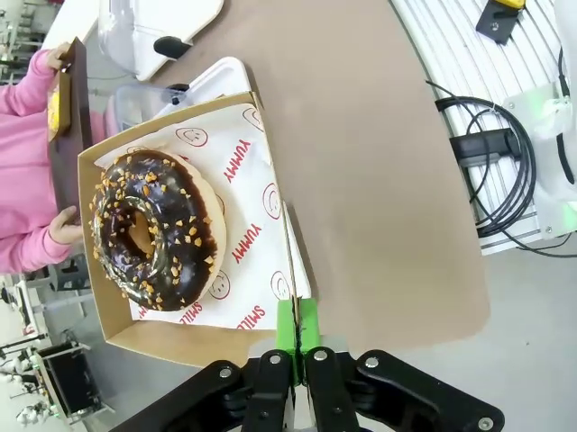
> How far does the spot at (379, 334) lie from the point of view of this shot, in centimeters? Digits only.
45.3
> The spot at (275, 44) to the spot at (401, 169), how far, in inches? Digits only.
11.7
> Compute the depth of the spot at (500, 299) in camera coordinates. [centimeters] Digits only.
105.4
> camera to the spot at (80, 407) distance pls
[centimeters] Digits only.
355.8
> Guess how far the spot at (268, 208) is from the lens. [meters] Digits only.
0.204
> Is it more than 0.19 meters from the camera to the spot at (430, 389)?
No.
